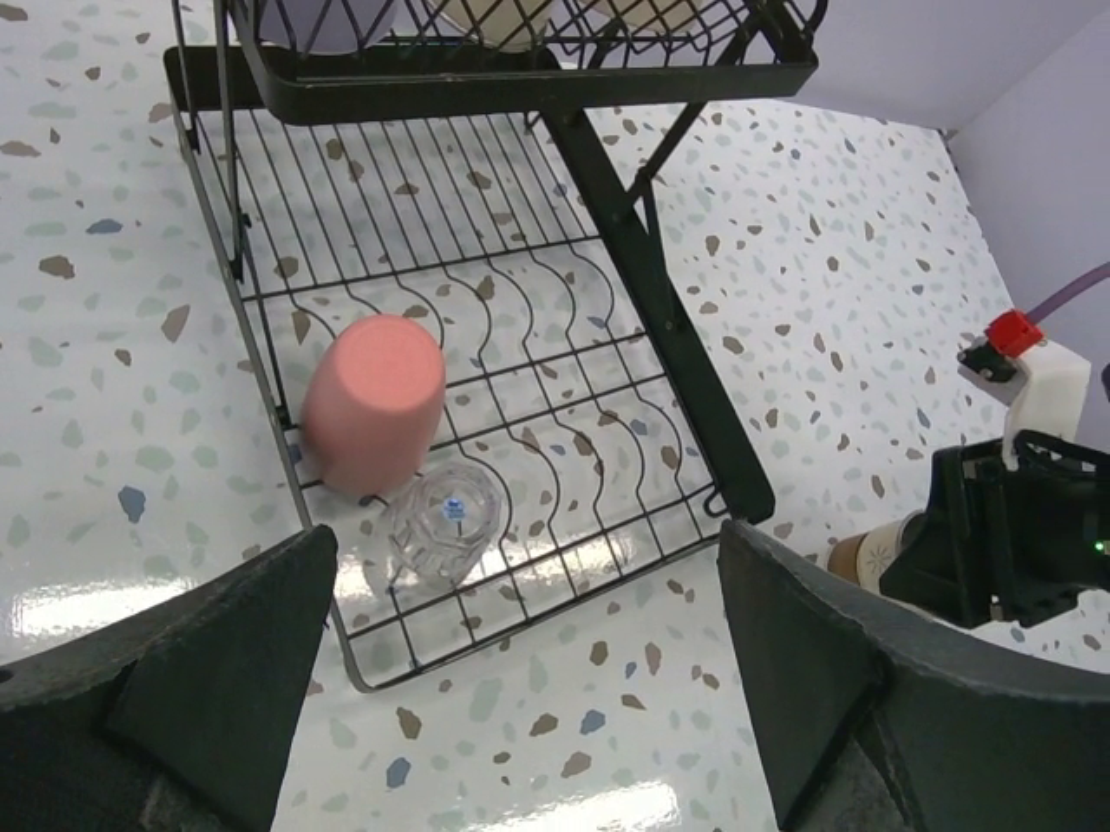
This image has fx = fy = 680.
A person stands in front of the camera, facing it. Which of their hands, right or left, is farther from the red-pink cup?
left
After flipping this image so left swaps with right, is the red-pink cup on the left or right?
right
